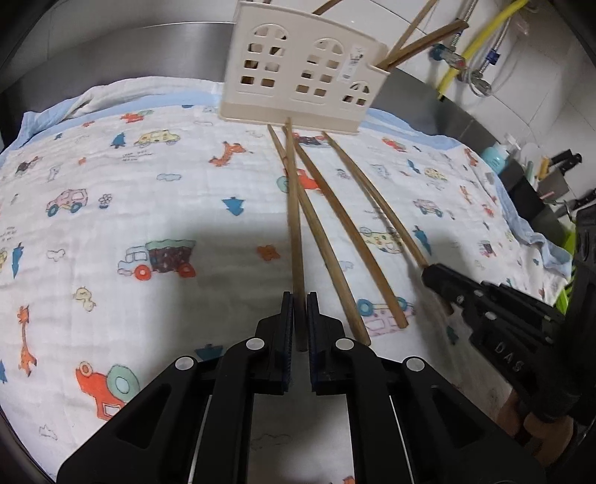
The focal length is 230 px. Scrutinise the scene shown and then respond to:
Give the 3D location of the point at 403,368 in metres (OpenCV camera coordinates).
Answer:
(0.035, 0.043, 0.063)

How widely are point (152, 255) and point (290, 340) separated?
3.95 inches

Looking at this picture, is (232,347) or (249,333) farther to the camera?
(249,333)

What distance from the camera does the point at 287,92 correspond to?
21.5 cm

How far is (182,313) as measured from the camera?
111mm

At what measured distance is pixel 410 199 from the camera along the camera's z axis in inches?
9.44

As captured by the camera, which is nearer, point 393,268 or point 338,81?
point 393,268

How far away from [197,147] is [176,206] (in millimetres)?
76

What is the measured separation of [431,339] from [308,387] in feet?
0.344

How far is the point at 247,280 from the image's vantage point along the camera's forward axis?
13.4 cm

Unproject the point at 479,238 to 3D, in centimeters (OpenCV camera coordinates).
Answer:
(25.9, -0.4, 25.8)

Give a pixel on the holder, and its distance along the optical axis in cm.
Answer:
(298,75), 19.8 cm

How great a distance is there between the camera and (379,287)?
159 mm

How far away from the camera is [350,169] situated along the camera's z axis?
0.767ft

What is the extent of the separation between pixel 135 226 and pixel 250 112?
17.7 centimetres

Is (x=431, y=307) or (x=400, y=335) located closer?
(x=400, y=335)

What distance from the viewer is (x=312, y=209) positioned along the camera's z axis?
0.181 metres

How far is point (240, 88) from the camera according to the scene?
200 millimetres
